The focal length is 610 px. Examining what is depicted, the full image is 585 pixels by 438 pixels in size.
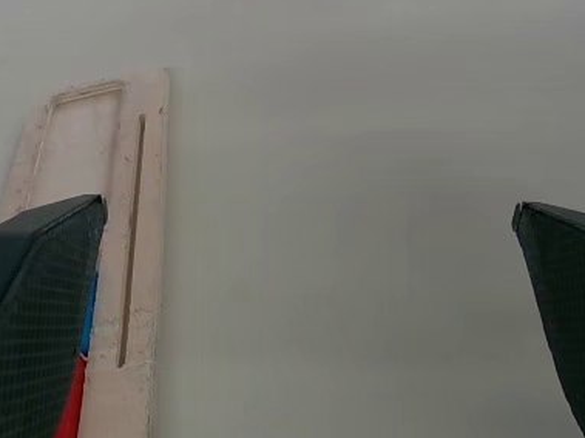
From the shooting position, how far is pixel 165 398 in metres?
0.171

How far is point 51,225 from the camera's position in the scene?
0.078 metres

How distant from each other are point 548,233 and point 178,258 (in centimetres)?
13.5

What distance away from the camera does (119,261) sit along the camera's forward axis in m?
0.209

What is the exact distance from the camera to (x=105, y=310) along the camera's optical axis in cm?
19.7

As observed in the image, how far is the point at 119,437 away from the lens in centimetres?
16.6

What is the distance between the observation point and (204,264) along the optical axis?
20.0 centimetres

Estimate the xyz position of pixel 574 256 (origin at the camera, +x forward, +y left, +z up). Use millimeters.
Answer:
(86, -39, -5)

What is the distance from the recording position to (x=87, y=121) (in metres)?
0.270

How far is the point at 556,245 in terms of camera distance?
0.092m

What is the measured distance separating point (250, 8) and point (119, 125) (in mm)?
101

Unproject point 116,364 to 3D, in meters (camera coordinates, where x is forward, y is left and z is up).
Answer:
(0.181, 0.052, -0.043)

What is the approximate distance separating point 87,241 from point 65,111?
20.8 cm

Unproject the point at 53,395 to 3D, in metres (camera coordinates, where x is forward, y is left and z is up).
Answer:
(0.077, 0.030, -0.022)

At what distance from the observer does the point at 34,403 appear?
71 mm
